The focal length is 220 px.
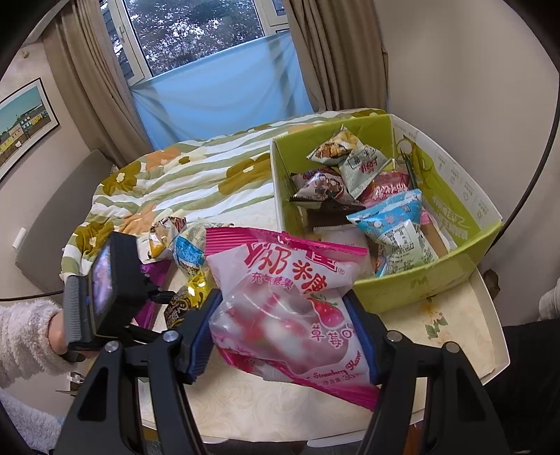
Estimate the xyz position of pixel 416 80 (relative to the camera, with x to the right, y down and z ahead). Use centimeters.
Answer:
(71.6, -84.3, 72.4)

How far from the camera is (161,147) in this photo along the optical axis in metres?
1.445

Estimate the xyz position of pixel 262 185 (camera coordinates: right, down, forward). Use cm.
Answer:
(-7.0, -20.1, 77.6)

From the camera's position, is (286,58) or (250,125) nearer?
(286,58)

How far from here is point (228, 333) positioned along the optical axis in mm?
79

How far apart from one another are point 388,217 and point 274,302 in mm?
216

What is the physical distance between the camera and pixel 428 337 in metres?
0.210

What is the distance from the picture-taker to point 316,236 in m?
0.349

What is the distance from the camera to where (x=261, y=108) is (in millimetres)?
1355

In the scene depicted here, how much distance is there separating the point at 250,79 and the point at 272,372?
161.8 centimetres

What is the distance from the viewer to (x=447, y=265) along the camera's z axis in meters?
0.155

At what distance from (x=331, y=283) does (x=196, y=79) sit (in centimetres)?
165.4

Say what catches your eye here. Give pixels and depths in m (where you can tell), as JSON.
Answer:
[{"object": "fluffy white sleeve", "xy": [24, 332]}, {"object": "pink strawberry candy bag", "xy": [290, 297], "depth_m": 0.088}, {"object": "floral cloth", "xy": [175, 182], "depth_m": 0.976}, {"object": "green cardboard box", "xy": [420, 280], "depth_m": 0.167}]

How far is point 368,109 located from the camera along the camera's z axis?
1091 mm

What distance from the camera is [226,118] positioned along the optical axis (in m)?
1.372

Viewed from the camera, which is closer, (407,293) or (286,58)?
(407,293)

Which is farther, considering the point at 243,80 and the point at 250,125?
the point at 250,125

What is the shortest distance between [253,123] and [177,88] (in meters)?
0.661
